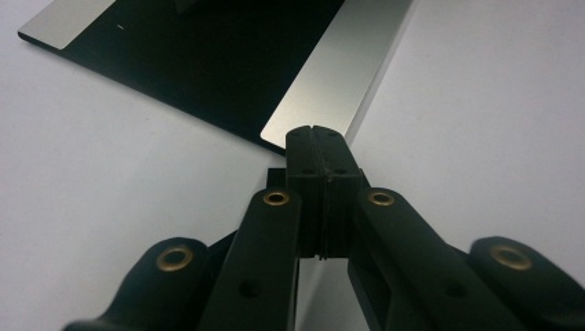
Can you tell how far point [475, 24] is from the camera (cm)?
14.4
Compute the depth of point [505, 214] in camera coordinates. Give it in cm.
10.3
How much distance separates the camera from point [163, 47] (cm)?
13.8
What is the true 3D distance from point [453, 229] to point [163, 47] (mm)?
143
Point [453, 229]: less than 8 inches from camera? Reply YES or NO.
YES
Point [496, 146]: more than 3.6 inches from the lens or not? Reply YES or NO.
YES
